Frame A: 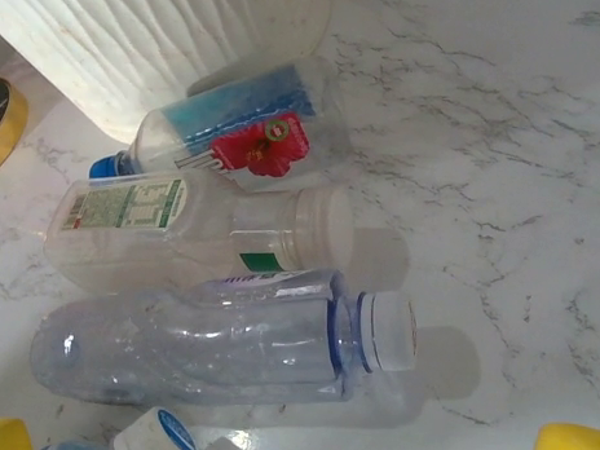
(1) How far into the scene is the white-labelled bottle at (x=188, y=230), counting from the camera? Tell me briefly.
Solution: Estimated at 0.242 meters.
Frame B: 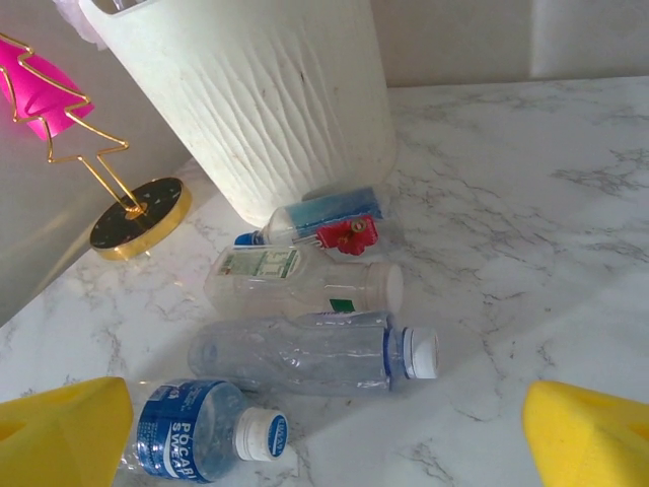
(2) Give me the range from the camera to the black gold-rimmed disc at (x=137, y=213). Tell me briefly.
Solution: It's 0.560 meters away.
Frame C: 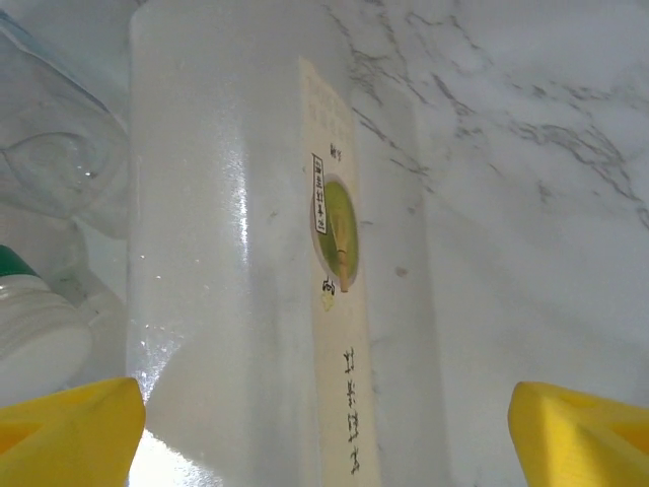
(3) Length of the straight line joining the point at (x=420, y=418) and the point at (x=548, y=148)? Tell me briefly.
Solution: Roughly 0.102 meters in a straight line.
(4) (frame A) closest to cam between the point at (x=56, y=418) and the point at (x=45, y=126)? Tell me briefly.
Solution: That would be the point at (x=56, y=418).
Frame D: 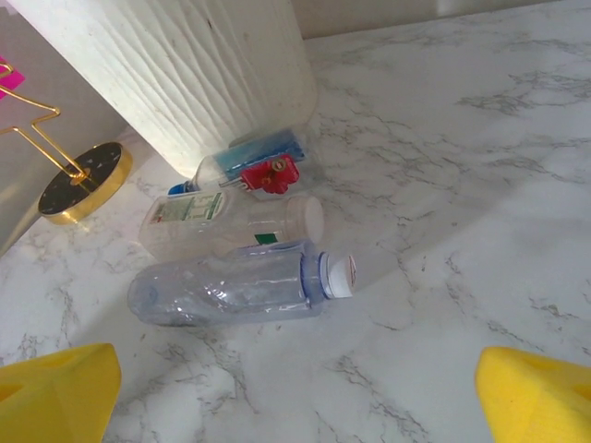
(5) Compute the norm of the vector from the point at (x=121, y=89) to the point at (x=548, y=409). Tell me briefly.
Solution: Roughly 0.382 meters in a straight line.
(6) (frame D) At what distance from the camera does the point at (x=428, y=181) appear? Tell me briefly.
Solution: Roughly 0.308 meters from the viewpoint.
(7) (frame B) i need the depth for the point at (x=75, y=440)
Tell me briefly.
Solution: Roughly 0.074 meters.
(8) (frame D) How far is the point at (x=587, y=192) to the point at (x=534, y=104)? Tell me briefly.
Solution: It's about 0.106 meters.
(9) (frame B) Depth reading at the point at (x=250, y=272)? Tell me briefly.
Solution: It's about 0.325 meters away.
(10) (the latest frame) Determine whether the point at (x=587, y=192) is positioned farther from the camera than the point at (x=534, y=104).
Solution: no
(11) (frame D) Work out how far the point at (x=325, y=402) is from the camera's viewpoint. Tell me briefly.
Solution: It's roughly 0.230 meters from the lens.
